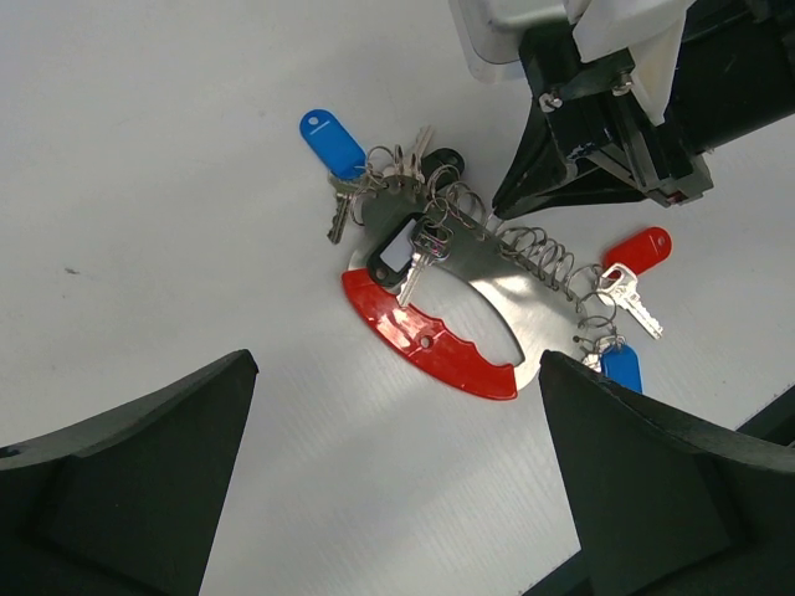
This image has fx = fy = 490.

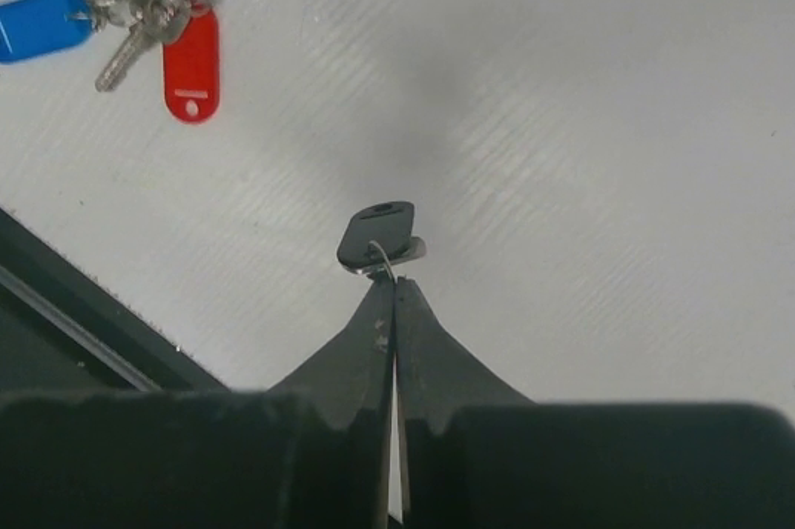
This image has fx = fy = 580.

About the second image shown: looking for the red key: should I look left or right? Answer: left
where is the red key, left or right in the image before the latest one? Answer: right
